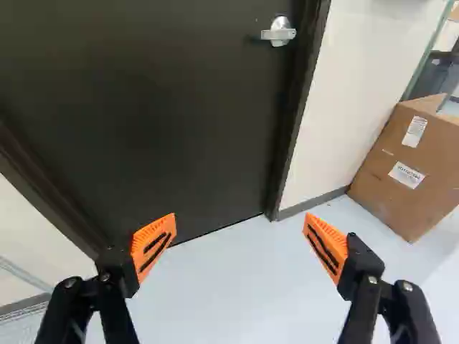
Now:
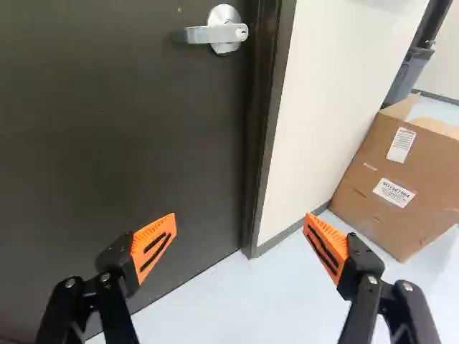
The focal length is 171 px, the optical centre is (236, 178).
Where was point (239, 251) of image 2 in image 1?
[263, 213]
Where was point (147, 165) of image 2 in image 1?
[215, 121]
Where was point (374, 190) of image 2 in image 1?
[388, 174]
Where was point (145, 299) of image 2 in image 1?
[190, 233]
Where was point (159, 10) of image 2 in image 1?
[243, 20]
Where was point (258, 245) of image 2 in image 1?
[280, 211]
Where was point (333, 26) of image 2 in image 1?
[355, 30]
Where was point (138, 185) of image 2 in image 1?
[207, 134]
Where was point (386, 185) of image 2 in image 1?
[400, 169]
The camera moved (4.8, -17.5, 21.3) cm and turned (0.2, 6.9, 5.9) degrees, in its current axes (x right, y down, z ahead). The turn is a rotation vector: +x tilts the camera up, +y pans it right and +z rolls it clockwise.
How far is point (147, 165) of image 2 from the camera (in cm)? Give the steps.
In image 1: (215, 121)
Lens distortion: small
Without the rotation = (215, 121) rotated by (-0.2, -6.9, -5.9) degrees = (188, 124)
Shift in x = 188 − 147 = 41 px
Pixels from centre = 188 − 236 = -48 px
Depth = (focal length × move right − pixels from centre × move ahead) ÷ shift = (171 × 4.8 − (-48) × 21.3) ÷ 41 = (820.8 − (-1022.4)) ÷ 41 = 1843.2 ÷ 41 = 45.0 cm
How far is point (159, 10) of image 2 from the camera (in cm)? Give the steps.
In image 1: (243, 20)
Lens distortion: too large to triangulate
Depth by eye ≈ 29.4 cm
